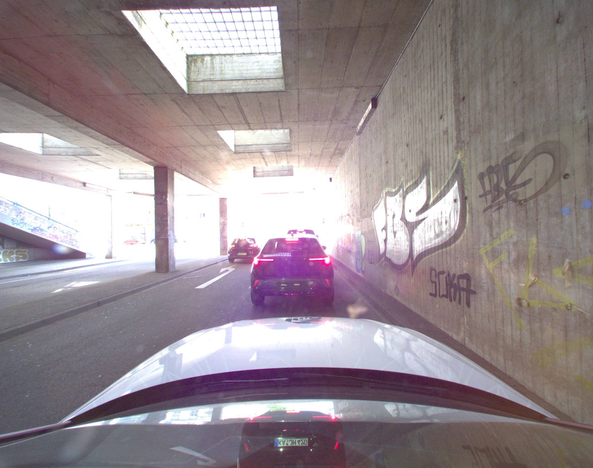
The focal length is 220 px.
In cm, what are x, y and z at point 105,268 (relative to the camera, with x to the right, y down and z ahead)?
(-989, 179, 1122)

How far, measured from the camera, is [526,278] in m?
2.01

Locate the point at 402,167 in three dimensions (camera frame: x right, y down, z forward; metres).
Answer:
(2.00, -1.27, 4.37)

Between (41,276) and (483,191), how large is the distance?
1505 centimetres

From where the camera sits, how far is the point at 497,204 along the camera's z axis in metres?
2.29

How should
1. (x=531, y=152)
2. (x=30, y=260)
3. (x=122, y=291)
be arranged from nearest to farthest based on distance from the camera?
1. (x=531, y=152)
2. (x=122, y=291)
3. (x=30, y=260)

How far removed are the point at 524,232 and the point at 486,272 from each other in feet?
1.99

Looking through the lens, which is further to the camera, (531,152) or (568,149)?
(531,152)

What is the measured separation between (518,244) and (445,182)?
1.26 metres

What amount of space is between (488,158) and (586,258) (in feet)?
4.10

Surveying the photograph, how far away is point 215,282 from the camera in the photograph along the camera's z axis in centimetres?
717

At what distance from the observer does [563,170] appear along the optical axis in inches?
67.8

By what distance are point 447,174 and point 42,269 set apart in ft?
56.3

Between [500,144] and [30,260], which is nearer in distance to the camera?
[500,144]

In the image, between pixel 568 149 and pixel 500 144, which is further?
pixel 500 144

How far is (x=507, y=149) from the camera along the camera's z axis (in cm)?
219

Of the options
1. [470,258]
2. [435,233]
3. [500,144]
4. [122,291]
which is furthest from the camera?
[122,291]

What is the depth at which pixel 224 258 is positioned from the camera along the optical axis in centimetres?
1337

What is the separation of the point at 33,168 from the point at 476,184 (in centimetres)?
1725

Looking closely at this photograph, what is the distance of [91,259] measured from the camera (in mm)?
15101

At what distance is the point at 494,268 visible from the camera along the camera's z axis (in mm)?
2344

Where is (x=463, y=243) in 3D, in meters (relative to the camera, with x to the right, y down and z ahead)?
(2.04, 0.14, 2.77)

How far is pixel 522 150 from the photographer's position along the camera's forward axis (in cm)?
204
